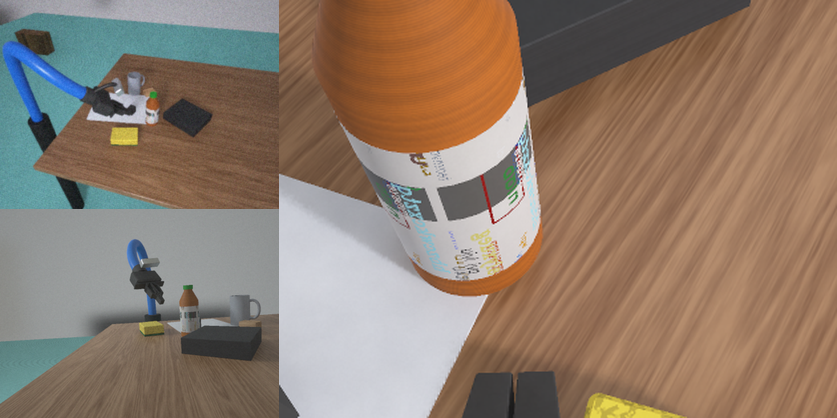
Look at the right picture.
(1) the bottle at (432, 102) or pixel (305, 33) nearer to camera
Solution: the bottle at (432, 102)
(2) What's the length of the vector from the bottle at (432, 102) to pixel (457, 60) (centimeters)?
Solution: 1.3 cm
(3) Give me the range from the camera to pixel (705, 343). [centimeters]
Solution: 24.9 cm
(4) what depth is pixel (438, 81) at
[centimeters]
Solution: 16.7 cm
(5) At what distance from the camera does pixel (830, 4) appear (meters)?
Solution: 0.349 m
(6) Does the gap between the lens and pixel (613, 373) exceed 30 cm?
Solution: no
